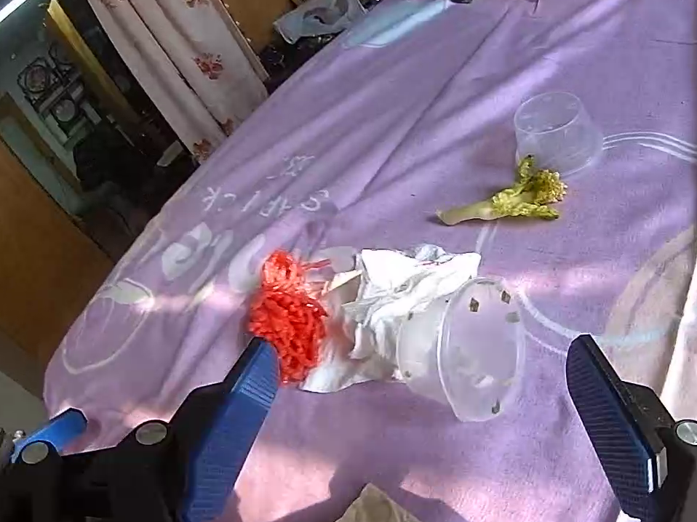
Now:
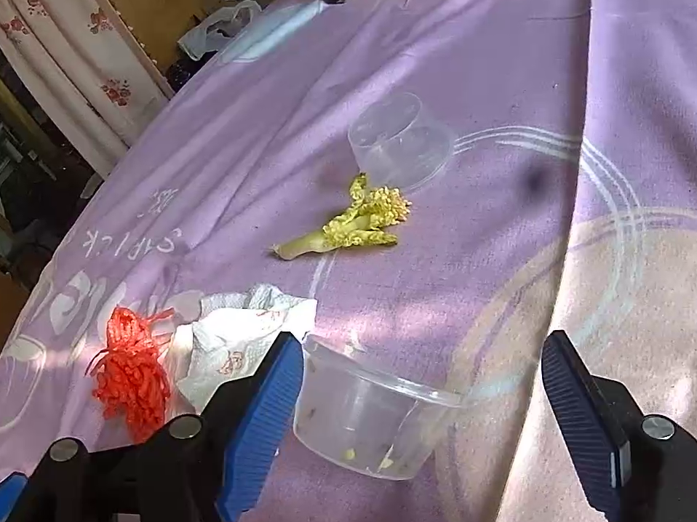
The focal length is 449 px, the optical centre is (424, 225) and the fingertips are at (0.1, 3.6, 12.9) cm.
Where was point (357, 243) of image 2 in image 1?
[524, 214]
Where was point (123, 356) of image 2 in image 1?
[286, 294]
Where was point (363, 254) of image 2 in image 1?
[525, 224]
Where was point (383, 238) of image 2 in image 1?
[547, 211]
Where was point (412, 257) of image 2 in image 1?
[572, 230]
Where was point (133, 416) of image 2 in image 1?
[284, 353]
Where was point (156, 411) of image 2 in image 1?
[309, 350]
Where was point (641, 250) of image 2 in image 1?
out of view
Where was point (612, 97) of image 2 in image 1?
out of view
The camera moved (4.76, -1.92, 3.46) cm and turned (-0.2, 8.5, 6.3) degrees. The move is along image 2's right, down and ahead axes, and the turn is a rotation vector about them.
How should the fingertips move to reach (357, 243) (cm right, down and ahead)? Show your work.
In image 1: (524, 214)
Lens distortion: small
Corrected for the turn = (524, 214) rotated by (0.2, -8.5, -6.3) degrees = (454, 206)
Disparity in x = 454 - 357 = 97 px
Pixels from centre = 454 - 424 = 30 px
Depth = (focal length * move right - pixels from centre * move ahead) / disparity = (449 * 4.76 - 30 * 3.46) / 97 = (2137.24 - 103.8) / 97 = 2033.44 / 97 = 21.0 cm
Right of the camera = (x - centre x) * depth / focal length = (357 - 424) * 21.0 / 449 = -3.1 cm
Down from the camera = (y - centre y) * depth / focal length = (243 - 225) * 21.0 / 449 = 0.8 cm
Offset = (right, down, depth) - fingertips = (-3.1, 0.8, 21.0) - (0.1, 3.6, 12.9) = (-3.2, -2.8, 8.1) cm
Between the fingers? no
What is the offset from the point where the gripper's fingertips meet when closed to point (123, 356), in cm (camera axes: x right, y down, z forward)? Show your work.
In image 1: (286, 294)
Lens distortion: too large to triangulate
Depth by eye: about 18.2 cm
Right of the camera: about -15.2 cm
Down from the camera: about 6.6 cm
Offset = (right, down, depth) - fingertips = (-15.2, 6.6, 18.2) - (0.1, 3.6, 12.9) = (-15.3, 3.0, 5.3) cm
Between the fingers? no
